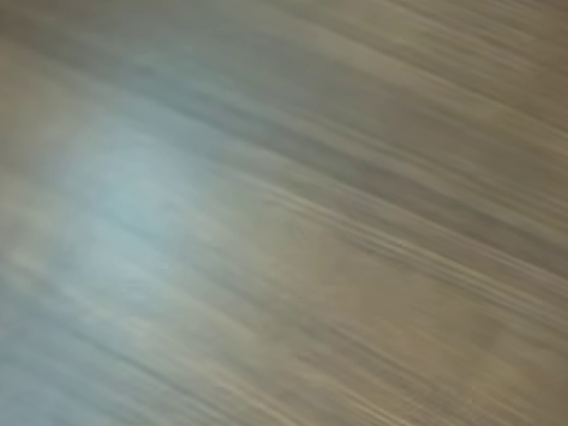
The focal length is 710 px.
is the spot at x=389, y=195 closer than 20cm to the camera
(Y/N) N
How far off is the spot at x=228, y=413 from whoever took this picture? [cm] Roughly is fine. 34
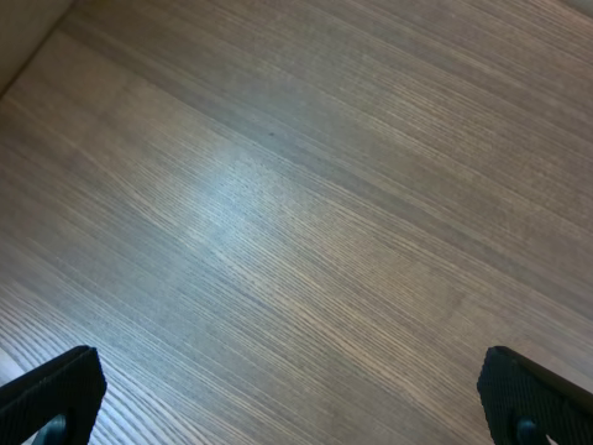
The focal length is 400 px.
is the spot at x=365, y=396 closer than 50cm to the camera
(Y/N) Y
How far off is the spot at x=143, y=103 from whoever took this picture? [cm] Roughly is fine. 38
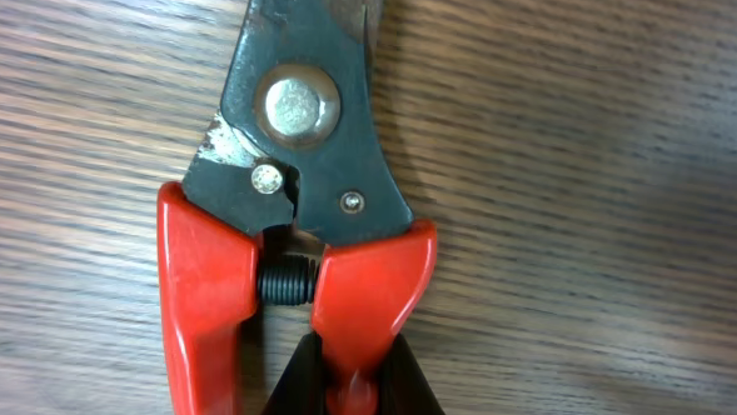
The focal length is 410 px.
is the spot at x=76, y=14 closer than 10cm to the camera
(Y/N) Y
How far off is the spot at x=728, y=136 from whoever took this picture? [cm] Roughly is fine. 8
